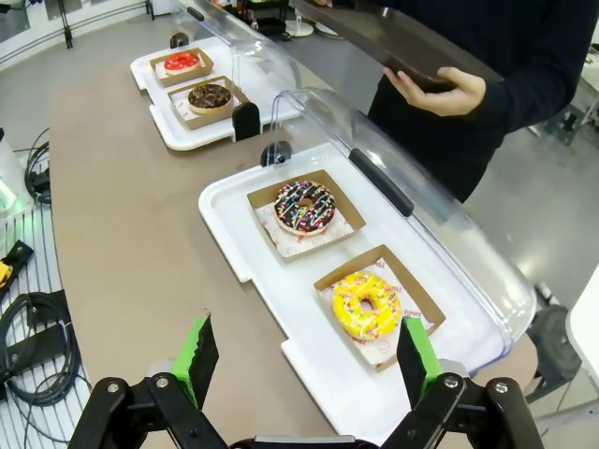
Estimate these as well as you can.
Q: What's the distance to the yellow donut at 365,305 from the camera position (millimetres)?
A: 445
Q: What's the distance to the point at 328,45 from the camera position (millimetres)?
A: 2829
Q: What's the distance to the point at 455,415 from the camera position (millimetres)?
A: 83
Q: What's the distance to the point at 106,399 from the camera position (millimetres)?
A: 79
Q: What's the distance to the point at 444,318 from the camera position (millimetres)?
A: 427
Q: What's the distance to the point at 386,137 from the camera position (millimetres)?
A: 418
